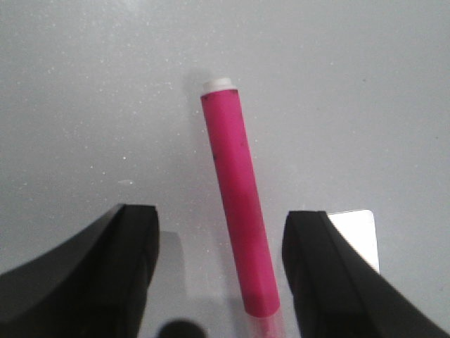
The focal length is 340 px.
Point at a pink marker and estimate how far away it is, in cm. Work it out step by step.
Pixel: (221, 102)
Endpoints: (225, 213), (259, 206)
Size in the image = sqrt((259 - 225)^2 + (213 - 206)^2) = 35 px
Actual size ≈ 1.4 cm
Distance = focal length * actual size / size in the image = 340 * 1.4 / 35 = 13.6 cm
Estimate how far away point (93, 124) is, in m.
0.14
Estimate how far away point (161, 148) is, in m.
0.15
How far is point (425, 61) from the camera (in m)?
0.16
